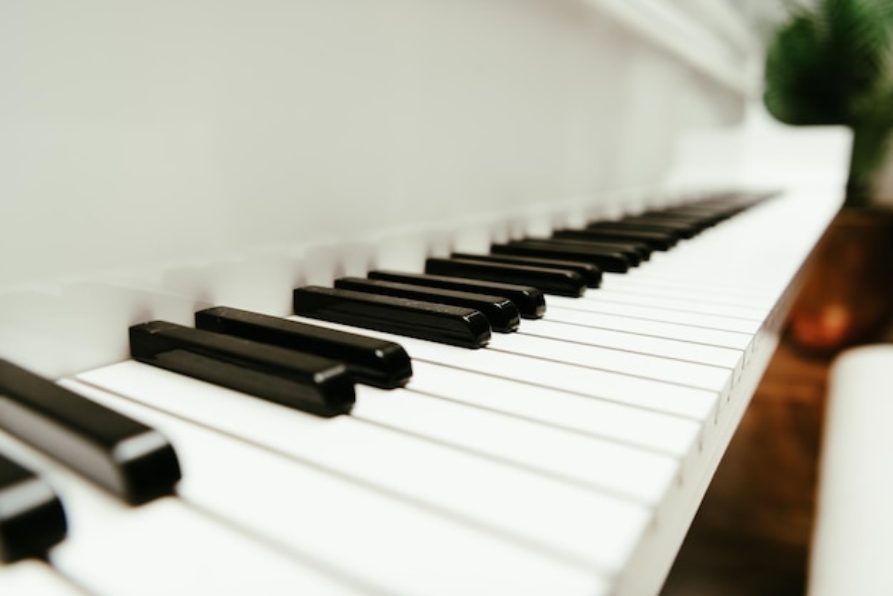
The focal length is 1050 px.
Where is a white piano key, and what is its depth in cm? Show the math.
Location: (408, 465)
Edge pixels: (79, 375), (639, 538)
Size in the image = √((639 - 79)² + (538 - 375)²) = 583 px
Actual size ≈ 14.0 cm
Distance = focal length × actual size / size in the image = 1050 × 14.0 / 583 = 25.2 cm
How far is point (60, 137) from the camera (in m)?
0.311
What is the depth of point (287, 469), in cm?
25.5
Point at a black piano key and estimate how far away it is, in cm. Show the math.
Location: (247, 367)
Edge pixels: (130, 335), (353, 395)
Size in the image = √((353 - 130)² + (395 - 335)²) = 231 px
Actual size ≈ 6.7 cm
Distance = focal length × actual size / size in the image = 1050 × 6.7 / 231 = 30.5 cm
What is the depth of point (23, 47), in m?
0.298
